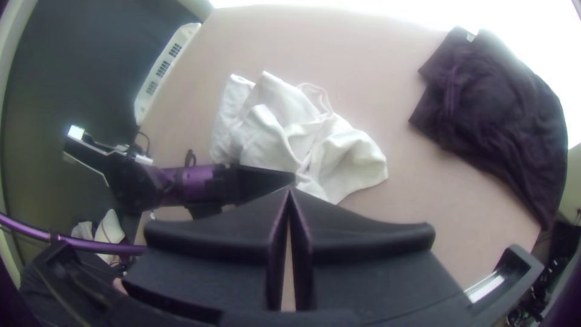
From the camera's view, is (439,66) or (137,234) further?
(137,234)

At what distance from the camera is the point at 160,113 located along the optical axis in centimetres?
67.9

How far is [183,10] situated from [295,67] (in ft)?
5.43

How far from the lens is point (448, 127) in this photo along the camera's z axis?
0.22 m

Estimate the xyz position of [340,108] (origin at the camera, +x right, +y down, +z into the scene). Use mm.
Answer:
(83, -52, 340)

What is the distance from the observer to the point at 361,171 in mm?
278

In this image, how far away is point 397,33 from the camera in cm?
32.6

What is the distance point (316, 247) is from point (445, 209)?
28.1 cm

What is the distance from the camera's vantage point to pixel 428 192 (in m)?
0.23

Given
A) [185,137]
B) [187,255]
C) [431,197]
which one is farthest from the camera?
[185,137]

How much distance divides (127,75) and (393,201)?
176.0 cm

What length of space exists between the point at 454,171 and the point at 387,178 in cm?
10.5

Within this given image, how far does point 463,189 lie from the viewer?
0.21 meters

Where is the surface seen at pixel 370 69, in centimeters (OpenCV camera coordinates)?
(13.9, -12.1, 33.4)

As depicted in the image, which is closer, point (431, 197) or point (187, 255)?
point (187, 255)

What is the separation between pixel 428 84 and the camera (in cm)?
26.9

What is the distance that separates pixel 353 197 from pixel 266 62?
353 mm

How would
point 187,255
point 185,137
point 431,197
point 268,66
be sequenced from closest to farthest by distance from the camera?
1. point 187,255
2. point 431,197
3. point 268,66
4. point 185,137

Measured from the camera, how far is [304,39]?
1.412 ft

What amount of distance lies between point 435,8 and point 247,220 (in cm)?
50.5

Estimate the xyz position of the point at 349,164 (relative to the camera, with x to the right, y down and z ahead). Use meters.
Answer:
(0.079, 0.035, 0.273)

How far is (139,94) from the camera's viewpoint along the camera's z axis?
101.8 cm
